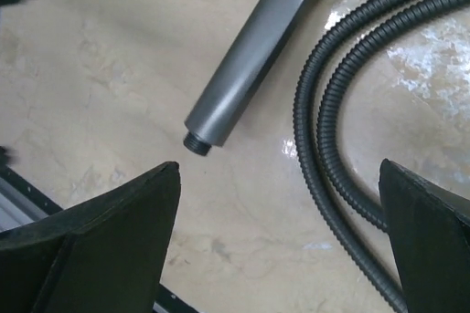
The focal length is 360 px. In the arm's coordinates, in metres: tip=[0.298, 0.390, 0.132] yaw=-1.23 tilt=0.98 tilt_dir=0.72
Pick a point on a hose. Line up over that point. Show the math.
Hose: at (324, 168)
Spot straight below the gripper: (358, 152)
Error right in the image ≈ -0.022 m
Error up in the image ≈ -0.011 m
Image right, in the arm's axes = (cos(yaw), sin(yaw)) = (cos(-1.23), sin(-1.23)) = (0.334, -0.942)
Image up, in the arm's axes = (-sin(yaw), cos(yaw)) = (0.942, 0.334)
Move = error right × image right + error up × image up = -0.022 × (0.334, -0.942) + (-0.011) × (0.942, 0.334) = (-0.018, 0.017) m
Goal = tip + move = (0.298, 0.390) + (-0.018, 0.017) = (0.280, 0.407) m
Distance to move = √((-0.018)² + 0.017²) = 0.025 m
Already lined up (within 0.02 m)? 0.025 ≥ 0.02, so no
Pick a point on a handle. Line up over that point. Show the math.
Handle: at (262, 37)
Spot straight below the gripper: (358, 152)
Error right in the image ≈ -0.054 m
Error up in the image ≈ 0.078 m
Image right, in the arm's axes = (cos(yaw), sin(yaw)) = (cos(-1.23), sin(-1.23)) = (0.334, -0.942)
Image up, in the arm's axes = (-sin(yaw), cos(yaw)) = (0.942, 0.334)
Move = error right × image right + error up × image up = -0.054 × (0.334, -0.942) + 0.078 × (0.942, 0.334) = (0.055, 0.077) m
Goal = tip + move = (0.298, 0.390) + (0.055, 0.077) = (0.353, 0.467) m
Distance to move = √(0.055² + 0.077²) = 0.095 m
Already lined up (within 0.02 m)? 0.095 ≥ 0.02, so no
